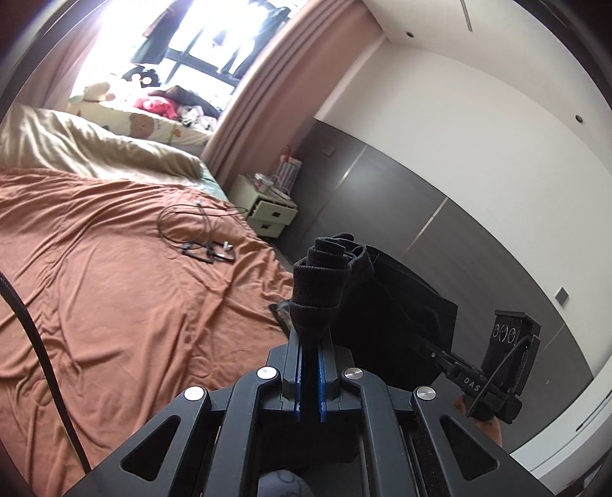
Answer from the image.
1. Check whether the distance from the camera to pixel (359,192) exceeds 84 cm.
yes
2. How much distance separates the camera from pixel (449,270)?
around 124 cm
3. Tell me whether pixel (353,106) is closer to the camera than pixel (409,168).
no
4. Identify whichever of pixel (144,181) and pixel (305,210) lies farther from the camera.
pixel (305,210)
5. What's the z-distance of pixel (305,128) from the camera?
around 179 cm
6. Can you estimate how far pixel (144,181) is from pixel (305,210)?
around 129 cm
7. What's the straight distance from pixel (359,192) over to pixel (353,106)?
around 79 cm
